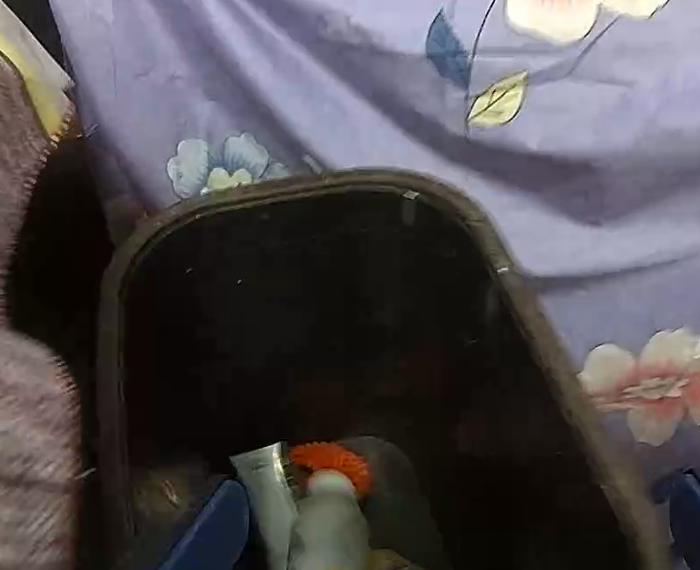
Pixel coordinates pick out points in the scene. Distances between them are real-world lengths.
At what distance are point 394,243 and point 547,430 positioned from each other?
150 millimetres

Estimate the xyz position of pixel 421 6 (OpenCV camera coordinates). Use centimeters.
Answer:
(4.1, -19.4, 34.2)

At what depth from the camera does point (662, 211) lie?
1.161 feet

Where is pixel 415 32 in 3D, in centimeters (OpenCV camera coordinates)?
(3.9, -17.5, 34.6)

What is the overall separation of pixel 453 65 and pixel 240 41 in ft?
0.548

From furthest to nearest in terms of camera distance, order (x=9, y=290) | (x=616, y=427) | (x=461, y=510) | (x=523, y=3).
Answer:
(x=616, y=427)
(x=461, y=510)
(x=523, y=3)
(x=9, y=290)

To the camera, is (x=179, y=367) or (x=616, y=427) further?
(x=616, y=427)

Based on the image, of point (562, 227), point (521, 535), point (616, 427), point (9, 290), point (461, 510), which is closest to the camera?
point (9, 290)

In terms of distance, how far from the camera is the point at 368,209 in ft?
1.054

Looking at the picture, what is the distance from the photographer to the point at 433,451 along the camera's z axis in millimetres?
399

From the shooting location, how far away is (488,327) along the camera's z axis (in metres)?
0.284

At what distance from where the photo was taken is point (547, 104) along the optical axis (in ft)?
1.105

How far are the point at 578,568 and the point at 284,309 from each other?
9.49 inches

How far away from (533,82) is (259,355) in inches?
10.51

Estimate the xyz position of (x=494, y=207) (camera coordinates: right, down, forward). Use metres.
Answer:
(0.111, -0.061, 0.411)

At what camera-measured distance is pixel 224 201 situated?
0.305 m

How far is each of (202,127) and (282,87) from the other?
3.91 inches

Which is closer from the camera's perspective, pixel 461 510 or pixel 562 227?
pixel 461 510

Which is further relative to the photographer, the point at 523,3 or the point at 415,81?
the point at 415,81

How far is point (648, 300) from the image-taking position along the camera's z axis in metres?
0.395

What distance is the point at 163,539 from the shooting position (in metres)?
0.087

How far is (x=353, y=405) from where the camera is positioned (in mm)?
445
